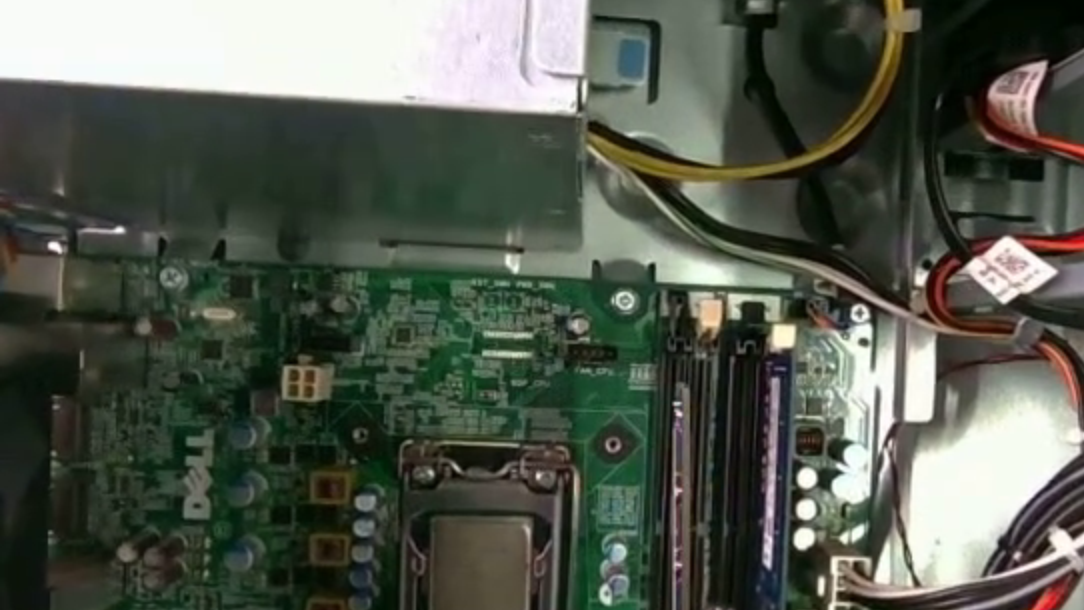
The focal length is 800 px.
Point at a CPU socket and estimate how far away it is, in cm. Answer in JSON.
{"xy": [487, 507], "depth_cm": 23.2}
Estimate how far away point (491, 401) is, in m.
0.238
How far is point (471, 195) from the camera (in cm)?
15.6
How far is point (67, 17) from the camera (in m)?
0.094
